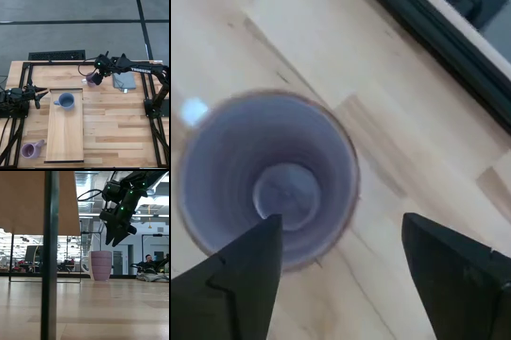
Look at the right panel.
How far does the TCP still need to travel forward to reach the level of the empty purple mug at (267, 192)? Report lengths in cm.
12.1 centimeters.
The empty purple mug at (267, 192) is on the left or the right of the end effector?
Left.
